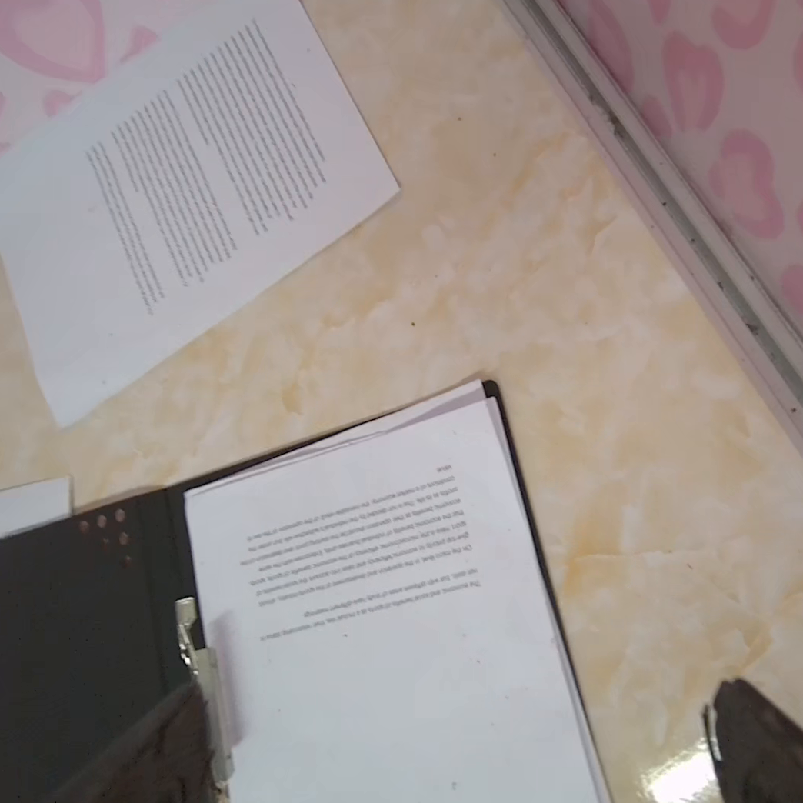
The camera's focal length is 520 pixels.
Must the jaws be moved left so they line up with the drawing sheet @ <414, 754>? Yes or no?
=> yes
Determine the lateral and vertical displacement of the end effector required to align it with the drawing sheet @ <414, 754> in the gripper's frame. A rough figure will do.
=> left 2 centimeters; down 20 centimeters
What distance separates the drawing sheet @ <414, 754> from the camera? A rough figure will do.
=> approx. 29 centimeters
